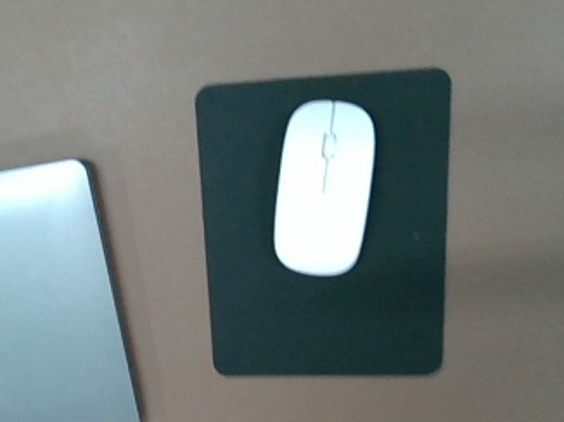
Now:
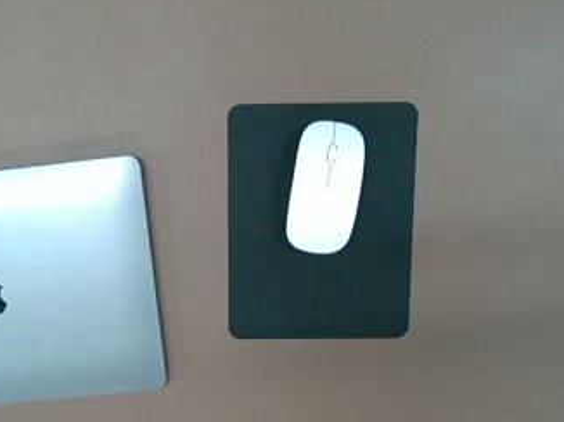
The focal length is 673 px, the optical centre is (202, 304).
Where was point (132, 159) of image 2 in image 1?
[78, 164]
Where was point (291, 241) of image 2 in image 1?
[282, 259]
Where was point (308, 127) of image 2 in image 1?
[298, 110]
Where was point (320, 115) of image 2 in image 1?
[315, 93]
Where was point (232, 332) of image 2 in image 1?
[218, 369]
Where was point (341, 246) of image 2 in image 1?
[349, 265]
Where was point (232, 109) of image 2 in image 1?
[200, 92]
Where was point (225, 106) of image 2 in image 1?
[192, 88]
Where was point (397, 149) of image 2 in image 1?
[422, 133]
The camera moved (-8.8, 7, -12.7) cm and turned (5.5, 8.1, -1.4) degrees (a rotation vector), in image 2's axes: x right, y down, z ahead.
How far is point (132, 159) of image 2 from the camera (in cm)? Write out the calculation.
Same point in image 1: (78, 164)
Lens distortion: small
With the camera's turn undone = (78, 164) rotated by (-5.5, -8.1, 1.4) degrees = (-18, 222)
Parallax in x = -18 - 132 = -150 px
Pixels from centre = -18 - 202 = -220 px
Depth = (focal length · move right - pixels from centre · move ahead) / parallax = (673 · (-8.8) - (-220) · (-12.7)) / (-150) = (-5922.4 - 2794) / (-150) = -8716.4 / (-150) = 58.1 cm
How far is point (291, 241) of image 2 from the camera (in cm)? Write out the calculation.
Same point in image 1: (282, 259)
Lens distortion: small
With the camera's turn undone = (282, 259) rotated by (-5.5, -8.1, 1.4) degrees = (187, 325)
Parallax in x = 187 - 291 = -104 px
Pixels from centre = 187 - 202 = -15 px
Depth = (focal length · move right - pixels from centre · move ahead) / parallax = (673 · (-8.8) - (-15) · (-12.7)) / (-104) = (-5922.4 - 190.5) / (-104) = -6112.9 / (-104) = 58.8 cm
